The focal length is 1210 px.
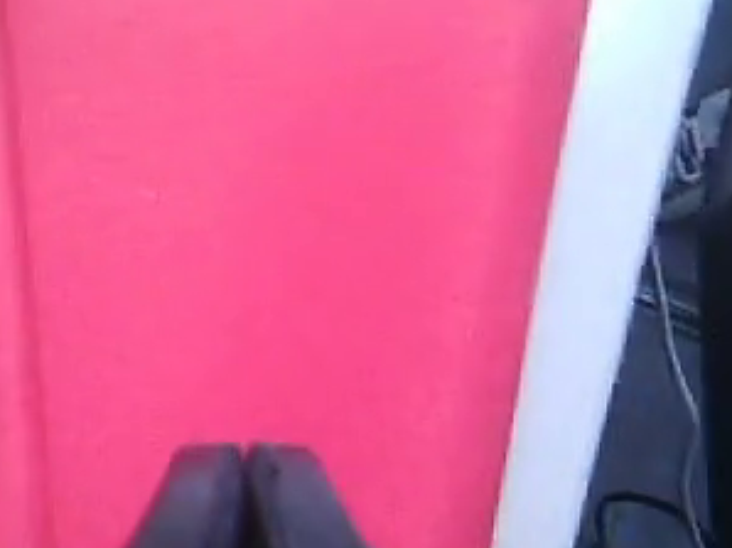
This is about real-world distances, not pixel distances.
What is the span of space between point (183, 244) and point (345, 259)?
34mm

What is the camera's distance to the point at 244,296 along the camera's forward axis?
0.243 meters

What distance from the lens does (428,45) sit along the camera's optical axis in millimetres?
277

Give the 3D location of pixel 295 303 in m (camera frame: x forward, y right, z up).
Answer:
(0.244, -0.014, -0.006)

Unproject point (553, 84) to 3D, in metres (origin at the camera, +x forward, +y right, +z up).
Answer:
(0.279, 0.042, 0.043)

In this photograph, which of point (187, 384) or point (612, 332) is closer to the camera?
point (187, 384)

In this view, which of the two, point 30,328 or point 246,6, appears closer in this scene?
point 30,328

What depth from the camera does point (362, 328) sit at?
0.799 ft

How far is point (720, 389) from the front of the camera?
0.287 metres

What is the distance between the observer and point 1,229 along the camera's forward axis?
0.234 metres

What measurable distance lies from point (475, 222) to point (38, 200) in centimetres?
9.1

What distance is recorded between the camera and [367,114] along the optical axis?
265mm

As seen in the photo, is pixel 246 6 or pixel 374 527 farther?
pixel 246 6

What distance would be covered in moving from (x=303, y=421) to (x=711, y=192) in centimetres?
10.6

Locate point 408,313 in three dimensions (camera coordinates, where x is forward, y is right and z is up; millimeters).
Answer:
(246, 9, -8)

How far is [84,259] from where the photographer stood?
0.239m

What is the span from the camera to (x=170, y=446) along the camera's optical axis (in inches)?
8.93

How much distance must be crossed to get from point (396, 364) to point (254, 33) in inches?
3.31

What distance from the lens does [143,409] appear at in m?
0.229

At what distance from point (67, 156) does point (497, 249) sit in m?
0.092

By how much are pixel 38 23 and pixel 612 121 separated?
13.5 cm
